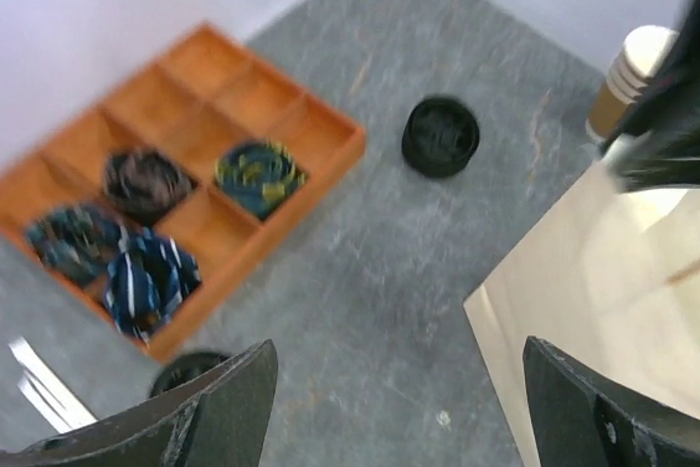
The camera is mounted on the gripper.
Find the true width of the black lid at (x=442, y=131).
Options: 5.3 centimeters | 3.3 centimeters | 8.7 centimeters
8.7 centimeters
Guess how far the black lid at (x=442, y=131) is from the lens.
Options: 59.5 centimeters | 39.1 centimeters
59.5 centimeters
